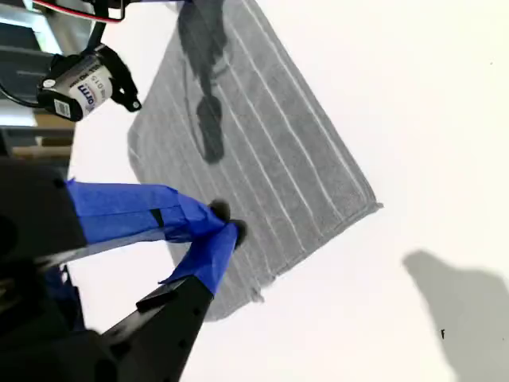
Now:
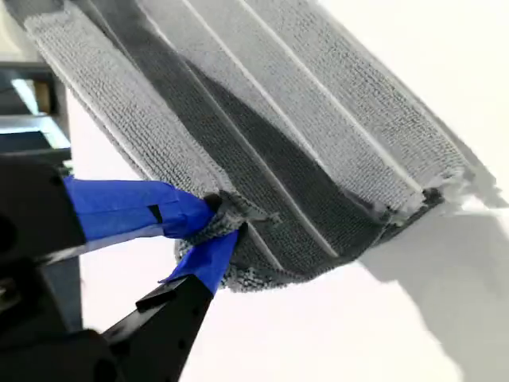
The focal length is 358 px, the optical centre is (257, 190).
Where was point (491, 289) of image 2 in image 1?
[404, 271]
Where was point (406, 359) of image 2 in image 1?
[340, 307]
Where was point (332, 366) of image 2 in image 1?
[289, 304]
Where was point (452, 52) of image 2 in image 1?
[421, 112]
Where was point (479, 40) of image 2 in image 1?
[439, 110]
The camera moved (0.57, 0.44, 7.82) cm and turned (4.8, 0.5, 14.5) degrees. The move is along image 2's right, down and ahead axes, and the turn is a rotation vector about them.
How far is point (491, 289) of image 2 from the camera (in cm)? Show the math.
Match in image 1: (404, 271)
Lens distortion: small
With the camera's turn undone = (404, 271) rotated by (-4.8, -0.5, -14.5) degrees = (423, 262)
Disparity in x = 423 − 491 = -68 px
Pixels from centre = 423 − 257 = 166 px
Depth = (focal length × move right − pixels from centre × move ahead) ÷ disparity = (358 × 0.57 − 166 × 7.82) ÷ (-68) = (204.06 − 1298.12) ÷ (-68) = -1094.06 ÷ (-68) = 16.1 cm
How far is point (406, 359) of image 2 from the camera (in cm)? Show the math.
Match in image 1: (340, 307)
Lens distortion: small
With the camera's turn undone = (340, 307) rotated by (-4.8, -0.5, -14.5) degrees = (370, 315)
Disparity in y = 315 − 359 = -44 px
Pixels from centre = 315 − 190 = 125 px
Depth = (focal length × move down − pixels from centre × move ahead) ÷ disparity = (358 × 0.44 − 125 × 7.82) ÷ (-44) = (157.52 − 977.5) ÷ (-44) = -819.98 ÷ (-44) = 18.6 cm
